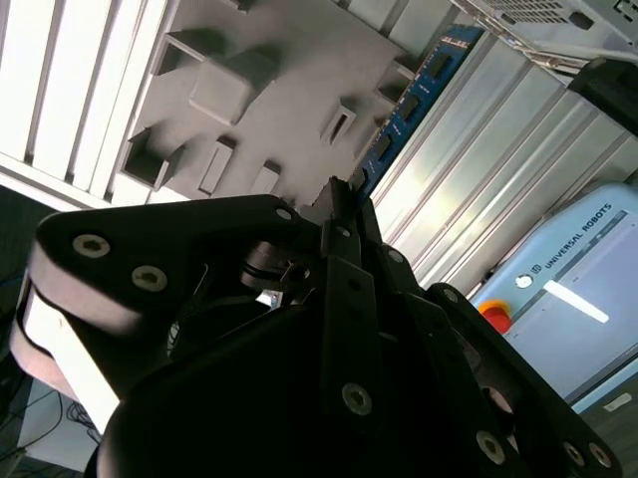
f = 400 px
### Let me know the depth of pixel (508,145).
36.0 cm

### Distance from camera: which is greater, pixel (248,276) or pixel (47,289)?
Pixel (248,276)

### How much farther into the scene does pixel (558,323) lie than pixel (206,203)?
32.7 cm

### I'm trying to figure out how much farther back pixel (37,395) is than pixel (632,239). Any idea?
127.9 cm

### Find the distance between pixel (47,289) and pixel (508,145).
37.8 cm

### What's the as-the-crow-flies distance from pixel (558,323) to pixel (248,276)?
43.6 cm

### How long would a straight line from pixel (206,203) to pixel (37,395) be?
205.6 cm

